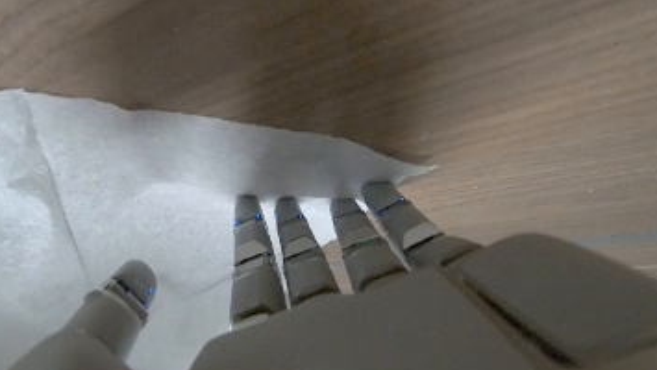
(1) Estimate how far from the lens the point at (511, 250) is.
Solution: Maybe 78 mm.
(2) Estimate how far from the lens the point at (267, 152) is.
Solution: Maybe 131 mm.
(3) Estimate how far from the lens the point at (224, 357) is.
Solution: Maybe 66 mm.
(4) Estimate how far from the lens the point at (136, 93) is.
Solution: Maybe 104 mm.
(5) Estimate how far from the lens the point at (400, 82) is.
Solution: Maybe 112 mm.
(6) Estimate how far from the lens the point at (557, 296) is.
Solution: Maybe 67 mm.
